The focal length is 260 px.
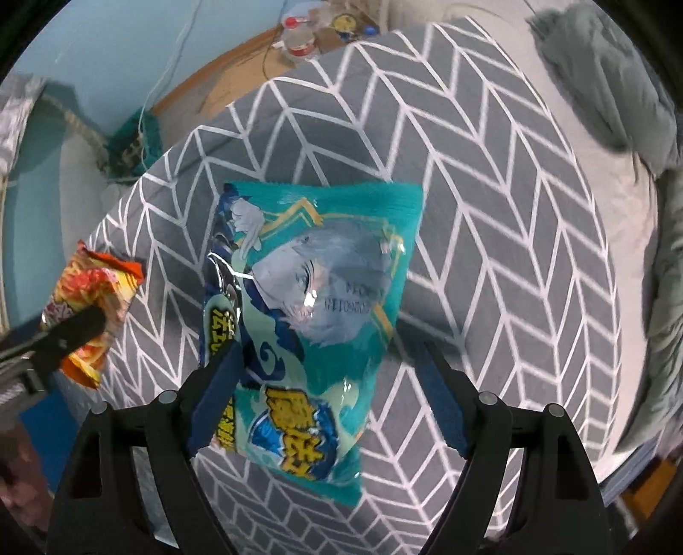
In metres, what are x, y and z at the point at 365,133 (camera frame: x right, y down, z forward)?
(0.018, -0.072, 0.119)

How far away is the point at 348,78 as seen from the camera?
11.6 centimetres

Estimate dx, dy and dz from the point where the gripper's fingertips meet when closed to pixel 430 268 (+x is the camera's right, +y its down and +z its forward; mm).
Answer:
(47, -40, -10)

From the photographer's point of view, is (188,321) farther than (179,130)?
No

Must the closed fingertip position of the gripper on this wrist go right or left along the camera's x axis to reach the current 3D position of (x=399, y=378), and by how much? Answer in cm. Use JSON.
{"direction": "right", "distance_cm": 3.5}

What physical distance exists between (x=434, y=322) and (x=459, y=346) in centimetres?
2.0

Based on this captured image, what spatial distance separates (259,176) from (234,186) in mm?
14

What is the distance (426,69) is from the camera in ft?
0.35

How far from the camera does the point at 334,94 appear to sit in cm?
11.9

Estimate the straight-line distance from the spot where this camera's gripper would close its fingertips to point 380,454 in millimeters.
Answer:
78

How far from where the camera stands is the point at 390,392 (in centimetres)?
12.7

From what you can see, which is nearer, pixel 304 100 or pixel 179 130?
pixel 304 100

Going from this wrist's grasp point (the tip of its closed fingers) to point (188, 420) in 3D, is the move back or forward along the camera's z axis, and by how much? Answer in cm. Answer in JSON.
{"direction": "back", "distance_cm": 6.5}

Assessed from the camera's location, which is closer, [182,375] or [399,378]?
[399,378]

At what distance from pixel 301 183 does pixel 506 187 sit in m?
0.11

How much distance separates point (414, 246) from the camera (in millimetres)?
120

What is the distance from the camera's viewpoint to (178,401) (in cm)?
7.1

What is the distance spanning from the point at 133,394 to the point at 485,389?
0.27m

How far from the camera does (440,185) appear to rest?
11.5 centimetres

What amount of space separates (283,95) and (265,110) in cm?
1.4

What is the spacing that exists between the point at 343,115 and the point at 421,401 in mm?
157

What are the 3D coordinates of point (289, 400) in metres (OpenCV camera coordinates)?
(-0.022, 0.066, 0.128)

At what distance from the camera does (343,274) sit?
4.64 inches

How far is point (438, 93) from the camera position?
0.353 feet

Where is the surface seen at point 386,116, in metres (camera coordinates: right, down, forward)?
(0.029, -0.082, 0.116)

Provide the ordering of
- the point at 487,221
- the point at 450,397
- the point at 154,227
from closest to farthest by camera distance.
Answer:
the point at 450,397 < the point at 487,221 < the point at 154,227

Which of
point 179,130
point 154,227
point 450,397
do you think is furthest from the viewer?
point 179,130
